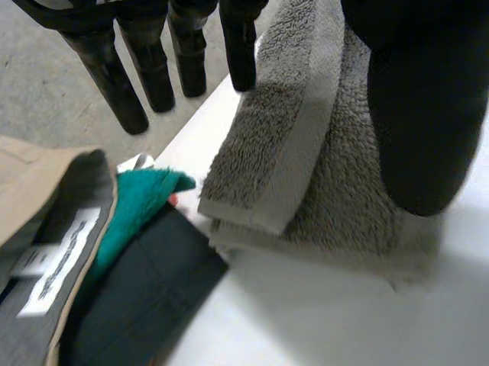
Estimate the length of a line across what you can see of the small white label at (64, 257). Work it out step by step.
True span ≈ 7.1 cm
Edge pixels: (31, 316), (93, 208)
Apparent span = √((93 - 31)² + (316 - 208)²) = 125 px
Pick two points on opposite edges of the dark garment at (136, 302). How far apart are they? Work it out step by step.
True span ≈ 5.0 cm
Edge pixels: (106, 277), (175, 336)
Apparent span = √((175 - 106)² + (336 - 277)²) = 91 px
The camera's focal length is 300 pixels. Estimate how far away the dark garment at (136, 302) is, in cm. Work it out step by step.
Distance = focal length × true span / apparent span = 300 × 5.0 / 91 = 16.5 cm
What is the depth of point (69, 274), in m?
0.158
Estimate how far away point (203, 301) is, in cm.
16.9
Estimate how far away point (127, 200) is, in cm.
19.1
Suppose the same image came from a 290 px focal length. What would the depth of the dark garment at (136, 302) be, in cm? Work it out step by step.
Distance = focal length × true span / apparent span = 290 × 5.0 / 91 = 15.9 cm
